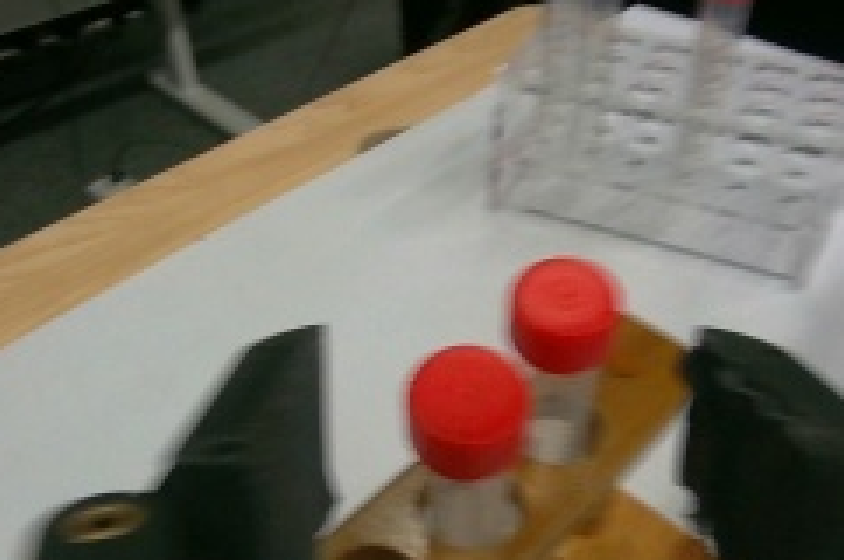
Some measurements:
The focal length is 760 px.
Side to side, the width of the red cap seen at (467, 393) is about 0.018 m.
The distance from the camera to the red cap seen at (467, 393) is 0.122 m.
